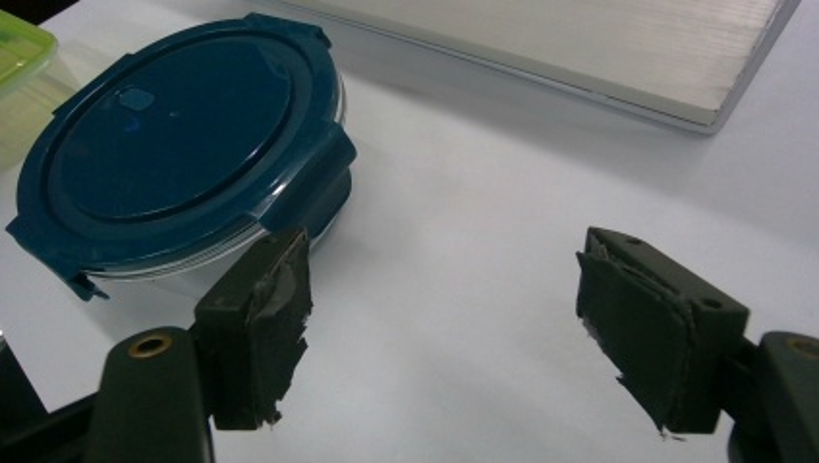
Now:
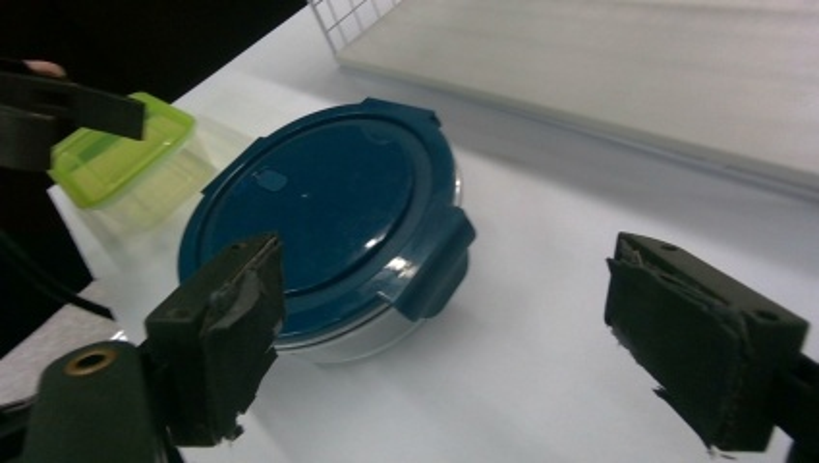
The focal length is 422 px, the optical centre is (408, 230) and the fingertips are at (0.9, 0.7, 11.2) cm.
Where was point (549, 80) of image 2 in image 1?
[447, 7]
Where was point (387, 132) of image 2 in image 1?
[269, 48]
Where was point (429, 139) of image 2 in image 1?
[313, 56]
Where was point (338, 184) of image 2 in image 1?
[211, 102]
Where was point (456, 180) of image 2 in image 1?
[338, 96]
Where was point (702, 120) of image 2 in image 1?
[590, 52]
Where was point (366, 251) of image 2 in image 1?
[235, 170]
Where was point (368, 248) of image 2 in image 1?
[238, 166]
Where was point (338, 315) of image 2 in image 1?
[201, 235]
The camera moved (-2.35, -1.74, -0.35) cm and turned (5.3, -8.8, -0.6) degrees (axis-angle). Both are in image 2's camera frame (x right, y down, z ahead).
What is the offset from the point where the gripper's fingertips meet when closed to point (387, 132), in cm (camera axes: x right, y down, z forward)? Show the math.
In image 1: (269, 48)
Lens distortion: small
Corrected for the turn = (269, 48) rotated by (-5.3, 8.8, 0.6) degrees = (343, 97)
Disparity in x = 343 − 387 = -44 px
Pixels from centre = 343 − 408 = -65 px
Depth = (focal length × move right − pixels from centre × move ahead) / disparity = (422 × (-2.35) − (-65) × (-0.35)) / (-44) = (-991.7 − 22.75) / (-44) = -1014.45 / (-44) = 23.1 cm
Right of the camera = (x − centre x) × depth / focal length = (387 − 408) × 23.1 / 422 = -1.1 cm
Down from the camera = (y − centre y) × depth / focal length = (132 − 230) × 23.1 / 422 = -5.4 cm
Offset = (right, down, depth) − fingertips = (-1.1, -5.4, 23.1) − (0.9, 0.7, 11.2) = (-2.0, -6.1, 11.9) cm
Would closing now pinch that exact spot? no
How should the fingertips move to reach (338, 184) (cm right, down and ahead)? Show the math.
In image 1: (211, 102)
Lens distortion: small
Corrected for the turn = (211, 102) rotated by (-5.3, 8.8, 0.6) degrees = (290, 148)
Disparity in x = 290 − 338 = -48 px
Pixels from centre = 290 − 408 = -118 px
Depth = (focal length × move right − pixels from centre × move ahead) / disparity = (422 × (-2.35) − (-118) × (-0.35)) / (-48) = (-991.7 − 41.3) / (-48) = -1033 / (-48) = 21.5 cm
Right of the camera = (x − centre x) × depth / focal length = (338 − 408) × 21.5 / 422 = -3.6 cm
Down from the camera = (y − centre y) × depth / focal length = (184 − 230) × 21.5 / 422 = -2.3 cm
Offset = (right, down, depth) − fingertips = (-3.6, -2.3, 21.5) − (0.9, 0.7, 11.2) = (-4.5, -3.0, 10.3) cm
Would closing now pinch that exact spot? no
